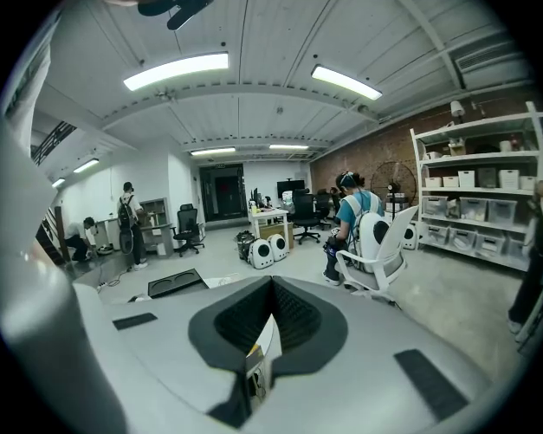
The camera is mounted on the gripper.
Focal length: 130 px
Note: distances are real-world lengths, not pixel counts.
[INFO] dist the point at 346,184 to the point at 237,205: 4.16 meters
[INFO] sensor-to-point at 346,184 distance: 0.98 meters
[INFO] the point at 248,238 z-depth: 2.17 meters
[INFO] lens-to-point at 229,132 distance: 2.95 meters
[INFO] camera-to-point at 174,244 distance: 2.55 meters
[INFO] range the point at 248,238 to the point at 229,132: 2.75 meters
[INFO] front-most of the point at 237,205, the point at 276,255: the point at 276,255
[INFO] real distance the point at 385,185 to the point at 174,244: 4.88 meters
